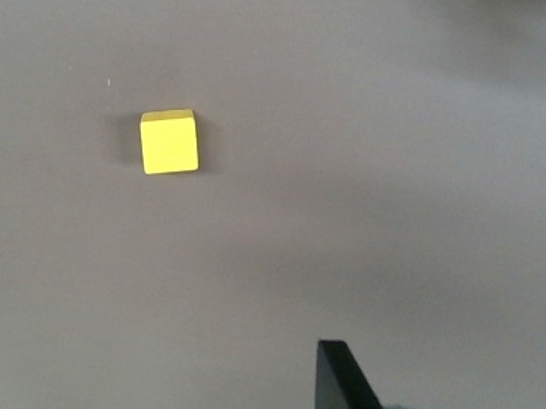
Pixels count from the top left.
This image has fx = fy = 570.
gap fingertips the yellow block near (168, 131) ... 36.0 cm.
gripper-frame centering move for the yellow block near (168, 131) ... Left: 0.8 cm / up: 3.3 cm.
